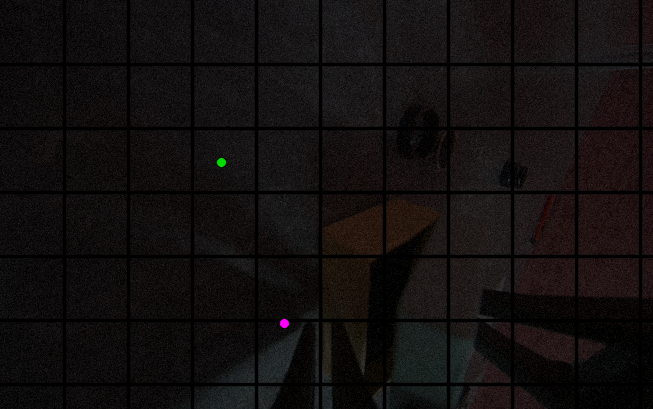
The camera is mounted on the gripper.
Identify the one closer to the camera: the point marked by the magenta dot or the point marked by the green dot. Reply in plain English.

The point marked by the green dot is closer.

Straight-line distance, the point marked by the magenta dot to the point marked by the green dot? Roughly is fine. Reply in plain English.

Close to 7 centimeters.

